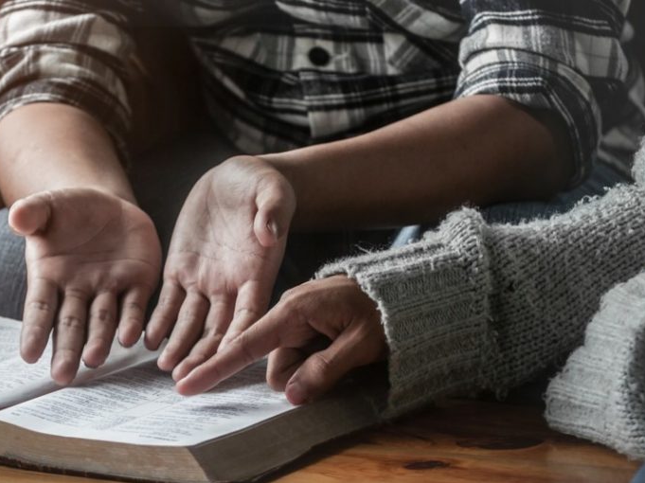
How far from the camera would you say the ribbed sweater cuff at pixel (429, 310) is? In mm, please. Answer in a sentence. In this image, the depth of the ribbed sweater cuff at pixel (429, 310) is roughly 1150 millimeters.
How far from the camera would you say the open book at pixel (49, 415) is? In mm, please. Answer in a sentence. In this image, the depth of the open book at pixel (49, 415) is roughly 1119 millimeters.
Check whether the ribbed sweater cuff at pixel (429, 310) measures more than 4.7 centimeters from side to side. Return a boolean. true
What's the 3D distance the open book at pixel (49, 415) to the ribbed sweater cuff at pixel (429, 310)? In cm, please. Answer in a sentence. The estimated distance from the ribbed sweater cuff at pixel (429, 310) to the open book at pixel (49, 415) is 23.5 centimeters.
